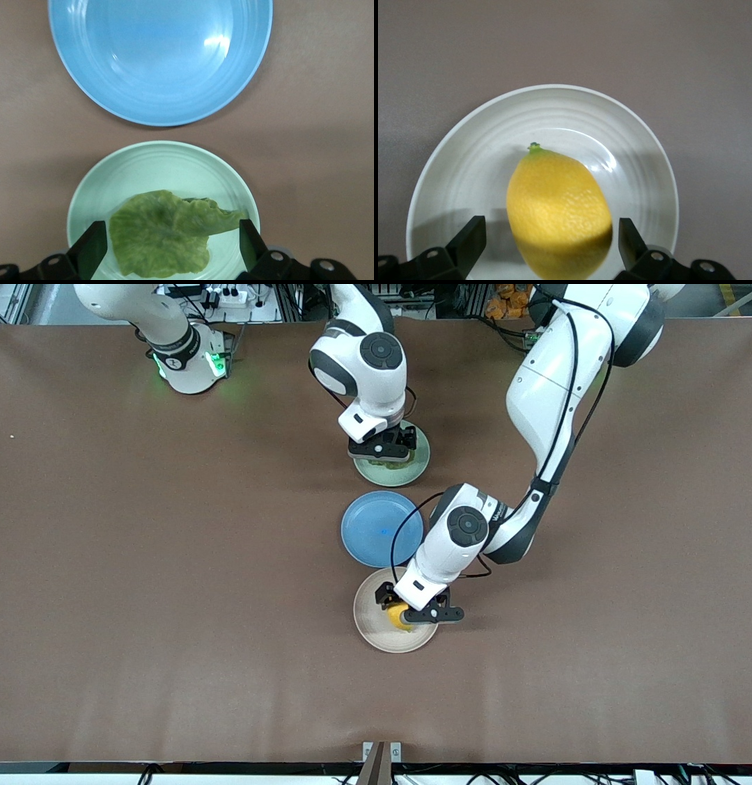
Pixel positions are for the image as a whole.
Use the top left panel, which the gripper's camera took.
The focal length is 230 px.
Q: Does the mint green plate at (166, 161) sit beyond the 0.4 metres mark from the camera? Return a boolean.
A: False
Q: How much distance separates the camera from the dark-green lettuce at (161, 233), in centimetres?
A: About 24 centimetres
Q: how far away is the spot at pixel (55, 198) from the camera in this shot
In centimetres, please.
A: About 26 centimetres
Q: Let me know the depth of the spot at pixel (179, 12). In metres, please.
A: About 0.22 metres
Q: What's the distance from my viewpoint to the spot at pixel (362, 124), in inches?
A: About 9 inches
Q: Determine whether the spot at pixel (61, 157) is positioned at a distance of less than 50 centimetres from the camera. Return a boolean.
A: True
